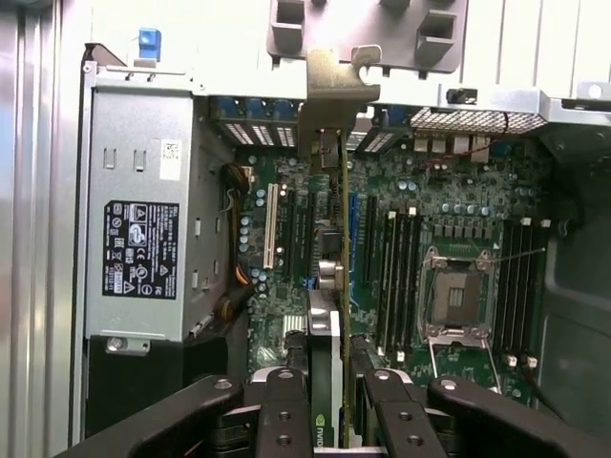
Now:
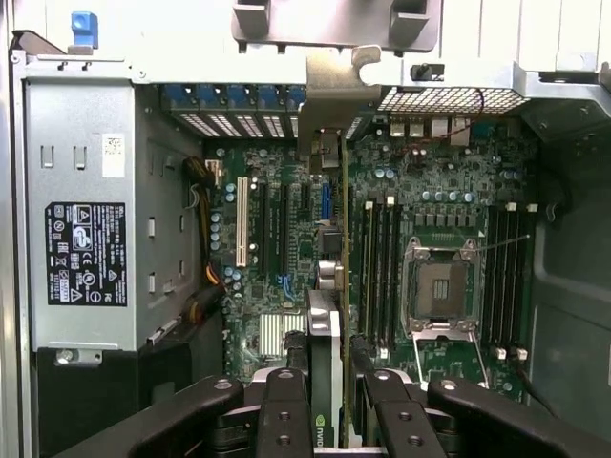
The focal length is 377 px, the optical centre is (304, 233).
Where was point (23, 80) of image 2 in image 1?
[92, 88]
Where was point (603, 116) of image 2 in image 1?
out of view
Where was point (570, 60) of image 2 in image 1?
[589, 89]
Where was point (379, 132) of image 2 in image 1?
[403, 146]
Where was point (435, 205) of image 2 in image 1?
[454, 217]
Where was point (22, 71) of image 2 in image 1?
[92, 80]
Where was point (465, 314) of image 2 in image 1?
[478, 321]
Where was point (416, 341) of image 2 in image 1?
[432, 346]
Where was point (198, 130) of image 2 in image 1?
[235, 138]
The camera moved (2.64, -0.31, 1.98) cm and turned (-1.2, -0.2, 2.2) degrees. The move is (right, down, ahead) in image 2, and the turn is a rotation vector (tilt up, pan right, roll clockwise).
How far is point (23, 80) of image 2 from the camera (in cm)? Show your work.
Match in image 1: (92, 88)
Lens distortion: small
With the camera's turn undone = (92, 88) rotated by (1.2, 0.2, -2.2) degrees = (86, 87)
Disparity in x = 86 - 23 = 63 px
Pixels from centre = 86 - 304 = -218 px
Depth = (focal length * move right - pixels from centre * move ahead) / disparity = (377 * 2.64 - (-218) * 1.98) / 63 = (995.28 - (-431.64)) / 63 = 1426.92 / 63 = 22.6 cm
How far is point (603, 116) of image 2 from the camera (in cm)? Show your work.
Match in image 1: out of view, so can't triangulate
Depth ~ 24.0 cm
